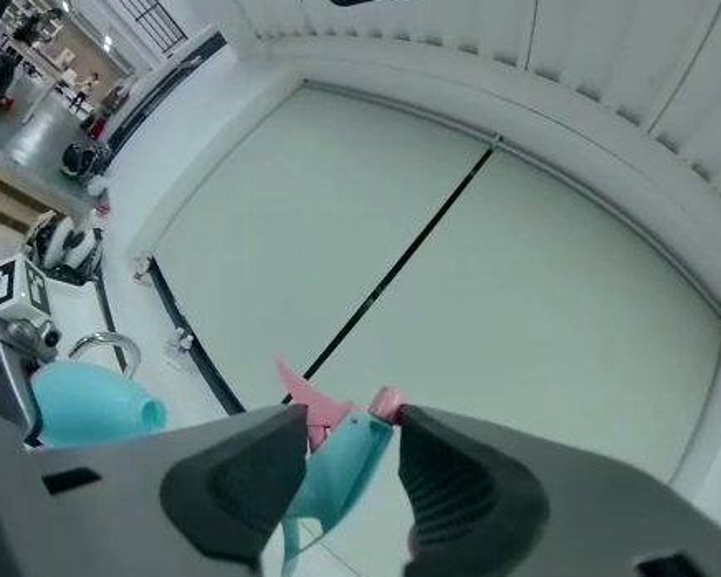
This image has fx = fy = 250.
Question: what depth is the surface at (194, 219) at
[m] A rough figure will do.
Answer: ~1.66 m

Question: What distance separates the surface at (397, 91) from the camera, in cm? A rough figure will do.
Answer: ~137 cm

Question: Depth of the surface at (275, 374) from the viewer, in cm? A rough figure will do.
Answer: ~115 cm

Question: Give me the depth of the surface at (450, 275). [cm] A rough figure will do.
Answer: ~109 cm

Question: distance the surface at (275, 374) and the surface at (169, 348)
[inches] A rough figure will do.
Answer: ~33 in

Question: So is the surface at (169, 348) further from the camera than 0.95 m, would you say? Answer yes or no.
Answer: yes

